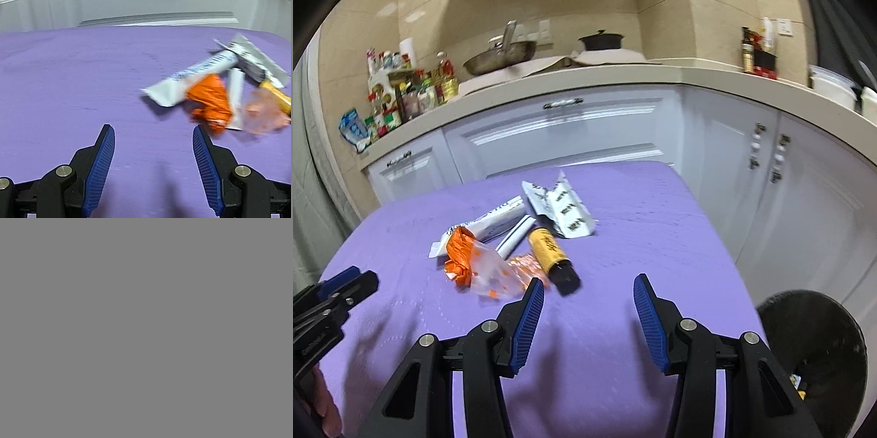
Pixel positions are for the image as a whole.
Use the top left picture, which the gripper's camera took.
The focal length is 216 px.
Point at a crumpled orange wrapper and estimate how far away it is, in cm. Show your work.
Position in the image: (209, 100)
Opposite edges: (191, 111), (228, 100)
Size in the image = √((228 − 191)² + (111 − 100)²) = 39 px
True size ≈ 3.9 cm
Distance = focal length × true size ÷ size in the image = 216 × 3.9 ÷ 39 = 21.6 cm
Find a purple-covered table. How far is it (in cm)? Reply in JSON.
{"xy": [14, 96], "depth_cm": 23.3}
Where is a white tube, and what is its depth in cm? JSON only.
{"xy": [188, 75], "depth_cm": 24.2}
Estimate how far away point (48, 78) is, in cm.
26.7
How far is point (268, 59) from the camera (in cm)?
28.8
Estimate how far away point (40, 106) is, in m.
0.226
